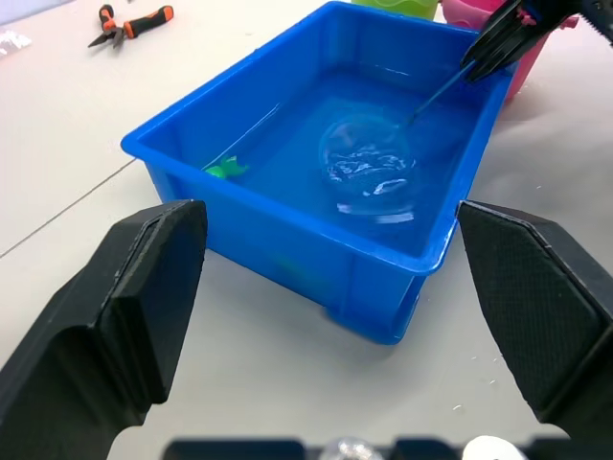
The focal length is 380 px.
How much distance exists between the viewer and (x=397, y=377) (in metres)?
0.20

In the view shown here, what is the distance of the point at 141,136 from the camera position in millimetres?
221

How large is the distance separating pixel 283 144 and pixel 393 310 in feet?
0.58

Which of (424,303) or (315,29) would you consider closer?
(424,303)

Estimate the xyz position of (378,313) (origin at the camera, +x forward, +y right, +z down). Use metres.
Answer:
(0.195, 0.039, 0.044)

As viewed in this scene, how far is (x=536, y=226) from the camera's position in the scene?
0.07m

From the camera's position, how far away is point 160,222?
7.2cm

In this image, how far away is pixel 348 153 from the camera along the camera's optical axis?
0.29 metres

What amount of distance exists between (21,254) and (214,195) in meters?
0.16

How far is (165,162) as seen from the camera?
0.21 m

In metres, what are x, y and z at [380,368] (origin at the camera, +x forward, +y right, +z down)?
(0.204, 0.042, 0.076)

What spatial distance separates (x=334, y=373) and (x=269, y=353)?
1.46 inches

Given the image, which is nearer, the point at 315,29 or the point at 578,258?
the point at 578,258

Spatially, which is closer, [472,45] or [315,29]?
[472,45]

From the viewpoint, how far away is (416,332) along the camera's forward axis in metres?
0.22

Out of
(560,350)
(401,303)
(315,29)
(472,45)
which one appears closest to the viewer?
(560,350)

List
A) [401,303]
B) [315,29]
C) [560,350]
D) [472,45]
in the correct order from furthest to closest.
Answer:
[315,29] → [472,45] → [401,303] → [560,350]

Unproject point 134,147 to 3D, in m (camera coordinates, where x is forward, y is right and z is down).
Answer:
(0.215, -0.098, -0.048)

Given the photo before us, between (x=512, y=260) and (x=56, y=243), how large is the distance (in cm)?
28.3

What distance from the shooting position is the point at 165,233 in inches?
2.73

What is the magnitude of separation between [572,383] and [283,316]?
6.86 inches

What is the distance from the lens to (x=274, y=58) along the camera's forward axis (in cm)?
30.1

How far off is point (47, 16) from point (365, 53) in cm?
49.6
